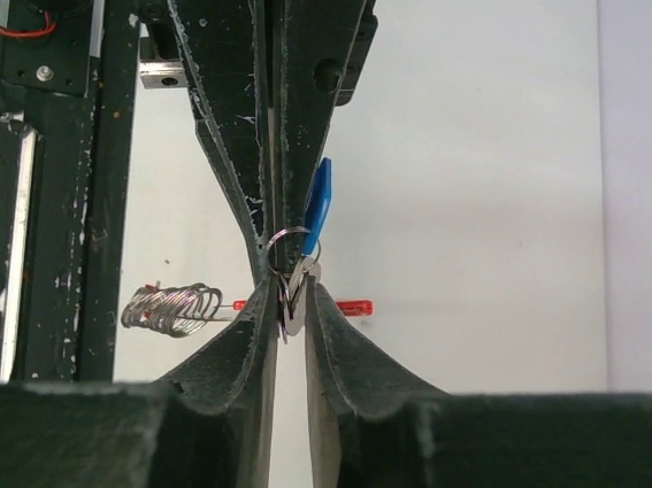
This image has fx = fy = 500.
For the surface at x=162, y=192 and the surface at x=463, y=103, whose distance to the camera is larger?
the surface at x=463, y=103
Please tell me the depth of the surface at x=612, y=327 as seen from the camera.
77.8 centimetres
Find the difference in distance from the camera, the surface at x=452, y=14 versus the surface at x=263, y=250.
53.0 centimetres
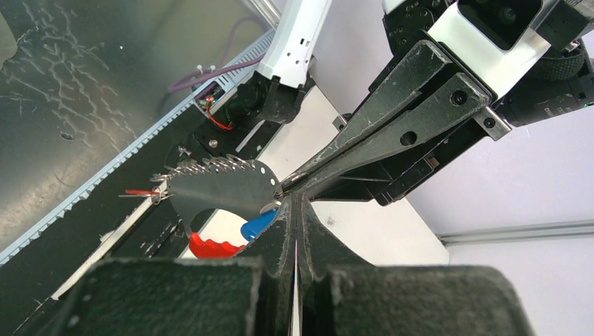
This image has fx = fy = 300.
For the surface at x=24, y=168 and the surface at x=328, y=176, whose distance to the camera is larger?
the surface at x=24, y=168
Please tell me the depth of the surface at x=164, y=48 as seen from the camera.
50.9 centimetres
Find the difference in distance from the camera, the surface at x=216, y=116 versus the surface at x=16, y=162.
18.4 centimetres
